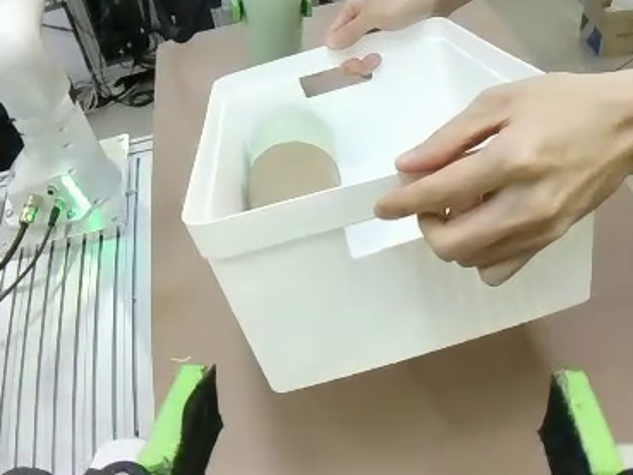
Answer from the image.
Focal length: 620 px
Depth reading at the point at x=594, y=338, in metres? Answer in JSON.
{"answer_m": 0.58}
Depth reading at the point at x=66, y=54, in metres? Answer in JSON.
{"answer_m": 2.44}
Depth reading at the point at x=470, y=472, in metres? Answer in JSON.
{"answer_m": 0.52}
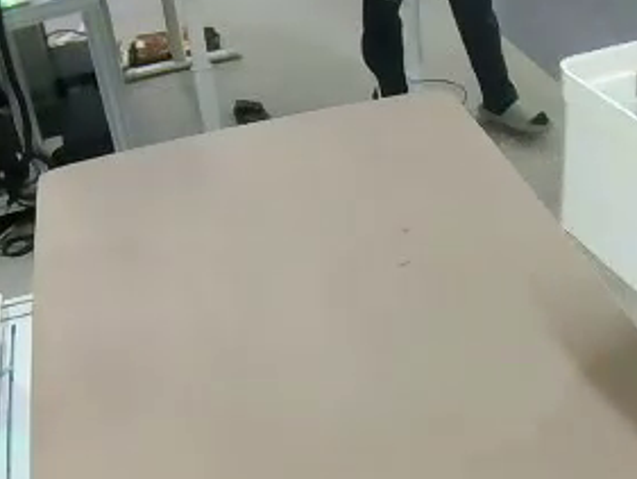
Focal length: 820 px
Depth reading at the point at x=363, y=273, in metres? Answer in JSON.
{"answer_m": 0.86}
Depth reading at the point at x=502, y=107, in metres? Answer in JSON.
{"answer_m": 2.73}
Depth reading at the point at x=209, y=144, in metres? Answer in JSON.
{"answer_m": 1.11}
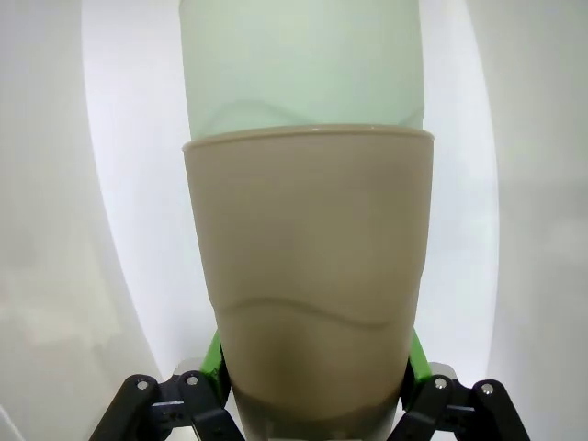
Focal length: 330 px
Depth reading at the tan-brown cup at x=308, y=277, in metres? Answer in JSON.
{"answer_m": 0.07}
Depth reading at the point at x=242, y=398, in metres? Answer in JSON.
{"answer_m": 0.10}
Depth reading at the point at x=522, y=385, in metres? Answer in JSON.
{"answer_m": 0.25}
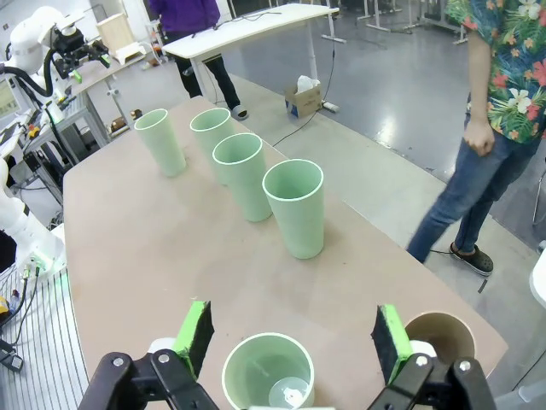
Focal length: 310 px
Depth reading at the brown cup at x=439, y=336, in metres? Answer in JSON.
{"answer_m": 0.27}
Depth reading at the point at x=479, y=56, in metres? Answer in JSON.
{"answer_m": 0.57}
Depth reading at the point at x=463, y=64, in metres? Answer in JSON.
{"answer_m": 2.87}
